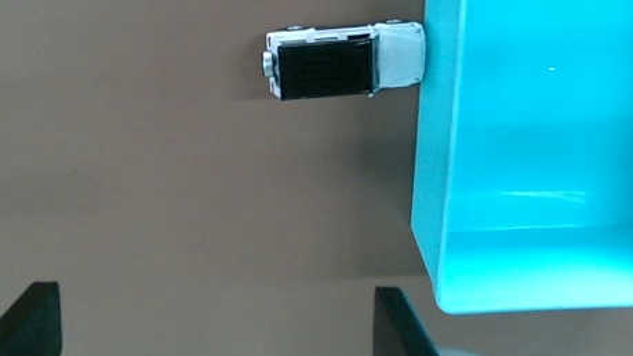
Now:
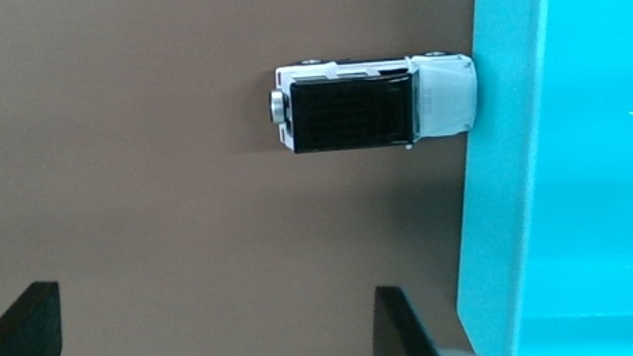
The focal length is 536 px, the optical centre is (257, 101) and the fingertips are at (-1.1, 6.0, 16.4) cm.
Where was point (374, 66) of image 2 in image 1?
[344, 32]
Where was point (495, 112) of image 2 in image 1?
[439, 68]
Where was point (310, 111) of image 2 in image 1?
[293, 67]
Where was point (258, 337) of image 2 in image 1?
[254, 251]
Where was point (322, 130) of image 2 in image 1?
[302, 82]
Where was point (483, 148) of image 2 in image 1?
[431, 96]
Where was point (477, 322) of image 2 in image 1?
[426, 234]
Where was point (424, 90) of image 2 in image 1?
[382, 51]
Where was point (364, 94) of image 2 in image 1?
[335, 54]
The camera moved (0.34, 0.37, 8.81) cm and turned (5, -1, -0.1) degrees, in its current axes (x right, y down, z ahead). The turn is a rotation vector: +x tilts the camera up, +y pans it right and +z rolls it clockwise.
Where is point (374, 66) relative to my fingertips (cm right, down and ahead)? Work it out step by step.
Match in image 1: (344, 32)
Lens distortion: small
Corrected for the turn = (344, 32) rotated by (-5, 1, 0.1) degrees = (353, 79)
Parallax in x = 353 − 374 = -21 px
Pixels from centre = 353 − 257 = 96 px
Depth = (focal length × move right − pixels from centre × move ahead) ÷ parallax = (536 × 0.34 − 96 × 8.81) ÷ (-21) = (182.24 − 845.76) ÷ (-21) = -663.52 ÷ (-21) = 31.6 cm
Right of the camera = (x − centre x) × depth ÷ focal length = (374 − 257) × 31.6 ÷ 536 = 6.9 cm
Down from the camera = (y − centre y) × depth ÷ focal length = (66 − 101) × 31.6 ÷ 536 = -2.1 cm
Offset = (right, down, depth) − fingertips = (6.9, -2.1, 31.6) − (-1.1, 6.0, 16.4) = (8.0, -8.1, 15.2) cm
If I closed now, would that point be between the fingertips? no
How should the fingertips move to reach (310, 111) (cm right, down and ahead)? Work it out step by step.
Match in image 1: (293, 67)
Lens distortion: small
Corrected for the turn = (293, 67) rotated by (-5, 1, 0.1) degrees = (302, 114)
Parallax in x = 302 − 310 = -8 px, too small to triangulate
Depth ≈ 30.9 cm
Right of the camera = (x − centre x) × depth ÷ focal length = (310 − 257) × 30.9 ÷ 536 = 3.1 cm
Down from the camera = (y − centre y) × depth ÷ focal length = (111 − 101) × 30.9 ÷ 536 = 0.6 cm
Offset = (right, down, depth) − fingertips = (3.1, 0.6, 30.9) − (-1.1, 6.0, 16.4) = (4.2, -5.4, 14.5) cm
If I closed now, would that point be between the fingertips? no
